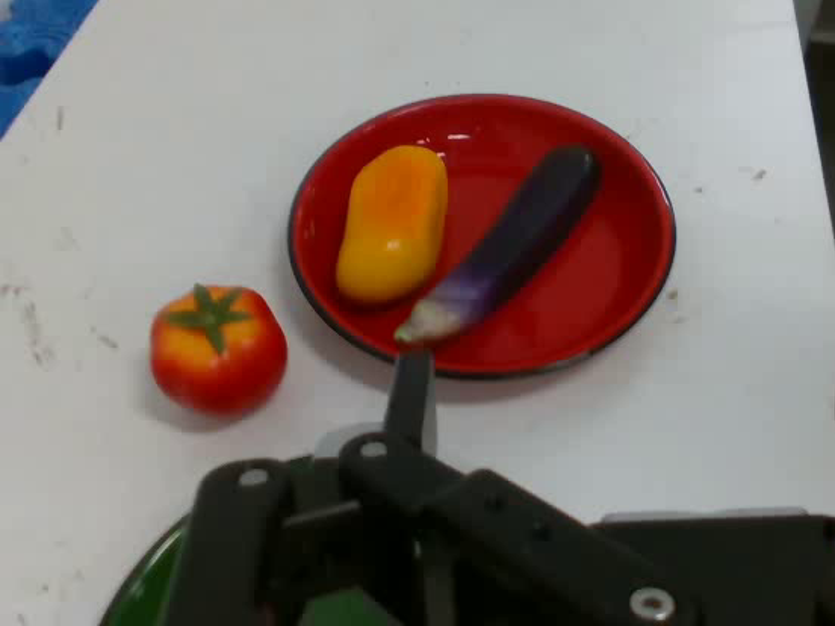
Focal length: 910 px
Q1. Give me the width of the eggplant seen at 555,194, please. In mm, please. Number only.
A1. 38

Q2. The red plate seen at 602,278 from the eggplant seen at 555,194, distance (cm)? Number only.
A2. 6.1

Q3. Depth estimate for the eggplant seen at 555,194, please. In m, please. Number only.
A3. 0.574

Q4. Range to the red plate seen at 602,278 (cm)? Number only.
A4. 57.4

